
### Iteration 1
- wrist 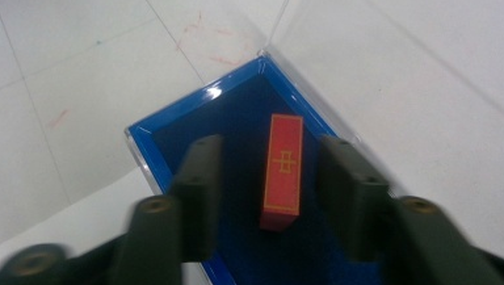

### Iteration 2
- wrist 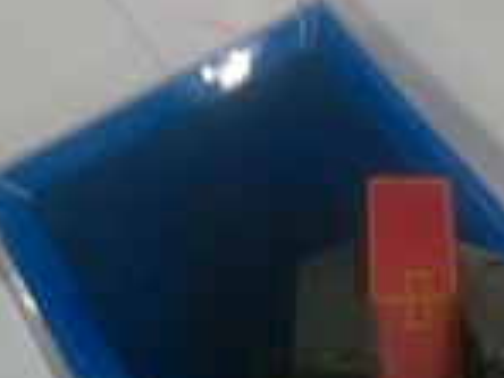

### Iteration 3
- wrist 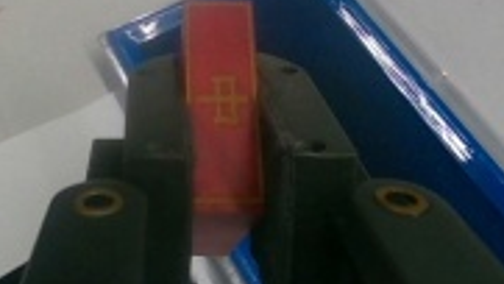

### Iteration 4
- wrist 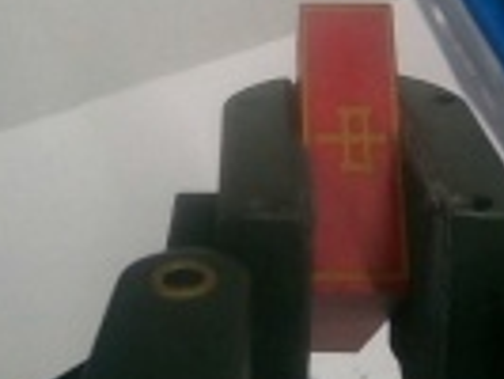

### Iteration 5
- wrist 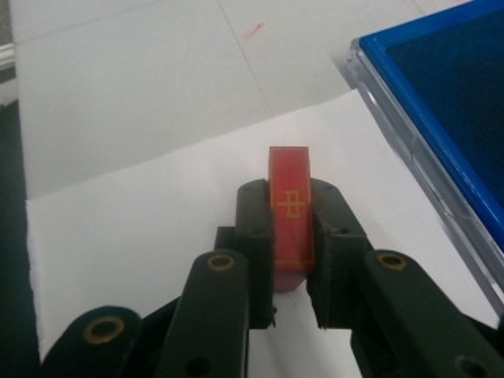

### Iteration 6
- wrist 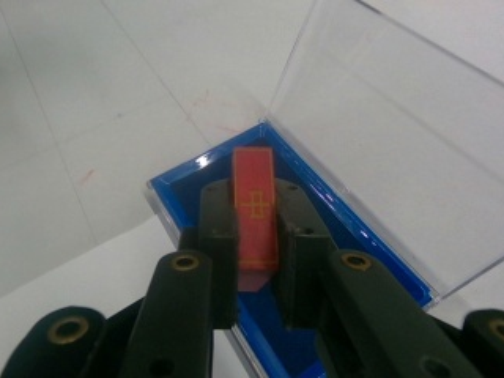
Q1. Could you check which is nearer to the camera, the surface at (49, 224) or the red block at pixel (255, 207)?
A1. The closer one is the red block at pixel (255, 207).

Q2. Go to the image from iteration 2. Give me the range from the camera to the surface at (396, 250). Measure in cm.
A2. The camera is 9.2cm from the surface at (396, 250).

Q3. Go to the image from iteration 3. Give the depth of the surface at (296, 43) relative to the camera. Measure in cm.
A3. I'd estimate 20.4cm.

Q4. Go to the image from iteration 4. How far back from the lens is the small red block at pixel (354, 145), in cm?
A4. I'd say 9.1cm.

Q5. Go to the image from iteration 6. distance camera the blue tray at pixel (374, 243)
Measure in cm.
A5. Close to 17.4cm.

